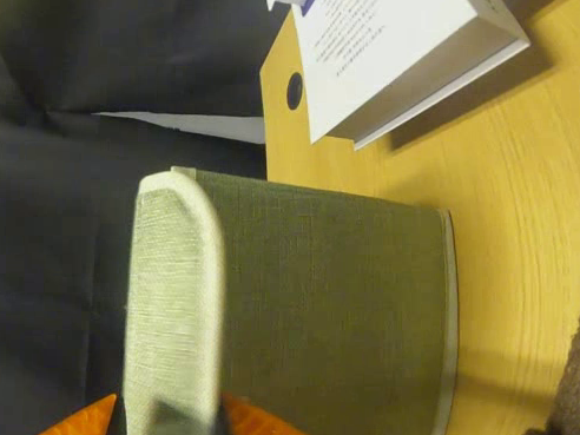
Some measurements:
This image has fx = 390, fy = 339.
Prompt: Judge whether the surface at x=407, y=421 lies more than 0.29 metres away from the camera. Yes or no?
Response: No.

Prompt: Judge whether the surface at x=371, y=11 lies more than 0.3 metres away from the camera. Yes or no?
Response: No.

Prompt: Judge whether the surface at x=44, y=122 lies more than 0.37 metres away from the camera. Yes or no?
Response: Yes.

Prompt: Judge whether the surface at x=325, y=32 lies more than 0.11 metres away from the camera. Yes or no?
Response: Yes.

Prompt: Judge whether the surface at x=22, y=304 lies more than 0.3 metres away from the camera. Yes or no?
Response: Yes.

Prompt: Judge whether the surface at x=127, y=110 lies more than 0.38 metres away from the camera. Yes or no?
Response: Yes.

